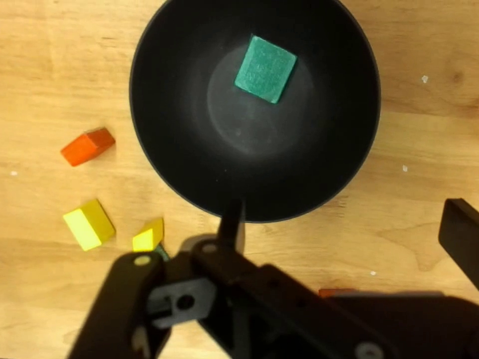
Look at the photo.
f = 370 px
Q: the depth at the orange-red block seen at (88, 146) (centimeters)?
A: 29.3
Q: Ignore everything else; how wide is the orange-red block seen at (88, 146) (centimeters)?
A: 2.1
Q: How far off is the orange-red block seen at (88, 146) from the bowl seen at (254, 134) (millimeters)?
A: 134
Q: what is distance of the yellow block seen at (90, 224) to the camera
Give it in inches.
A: 12.6
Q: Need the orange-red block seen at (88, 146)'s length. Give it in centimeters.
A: 4.1
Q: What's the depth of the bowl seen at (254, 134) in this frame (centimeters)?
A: 31.5
